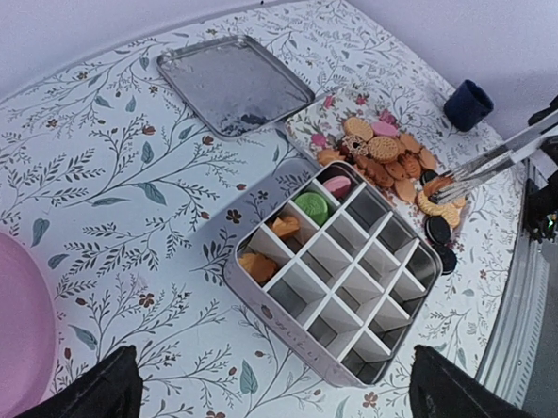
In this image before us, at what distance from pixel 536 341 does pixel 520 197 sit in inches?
13.23

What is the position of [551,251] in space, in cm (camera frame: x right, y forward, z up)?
(63.1, 55.4, -10.0)

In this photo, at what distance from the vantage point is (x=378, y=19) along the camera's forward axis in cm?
78.6

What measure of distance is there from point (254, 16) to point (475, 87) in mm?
499

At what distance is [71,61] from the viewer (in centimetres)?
37.2

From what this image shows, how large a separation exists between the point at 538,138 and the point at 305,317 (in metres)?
0.283

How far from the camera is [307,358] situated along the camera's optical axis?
28.3cm

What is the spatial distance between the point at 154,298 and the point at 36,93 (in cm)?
32.1

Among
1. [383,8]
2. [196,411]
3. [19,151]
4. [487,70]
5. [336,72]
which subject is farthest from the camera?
[383,8]

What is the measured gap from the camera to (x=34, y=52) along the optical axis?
0.309 meters

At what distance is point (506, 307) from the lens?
16.60 inches

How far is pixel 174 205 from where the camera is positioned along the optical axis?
12.85 inches

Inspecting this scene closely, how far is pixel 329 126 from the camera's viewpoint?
0.460 metres

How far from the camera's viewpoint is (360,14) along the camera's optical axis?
74.7cm

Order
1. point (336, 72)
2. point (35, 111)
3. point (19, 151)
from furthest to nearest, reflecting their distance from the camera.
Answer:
point (336, 72) → point (35, 111) → point (19, 151)

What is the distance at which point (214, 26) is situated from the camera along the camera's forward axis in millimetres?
502

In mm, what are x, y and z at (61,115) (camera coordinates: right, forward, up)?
(-270, 326, 117)

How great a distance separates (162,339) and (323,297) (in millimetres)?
152

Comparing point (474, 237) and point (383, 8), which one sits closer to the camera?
point (474, 237)

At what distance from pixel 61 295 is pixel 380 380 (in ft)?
0.986

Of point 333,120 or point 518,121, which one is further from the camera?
point 518,121

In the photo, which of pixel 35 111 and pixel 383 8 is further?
pixel 383 8

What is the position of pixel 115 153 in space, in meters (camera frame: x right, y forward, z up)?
(-0.186, 0.329, 0.062)
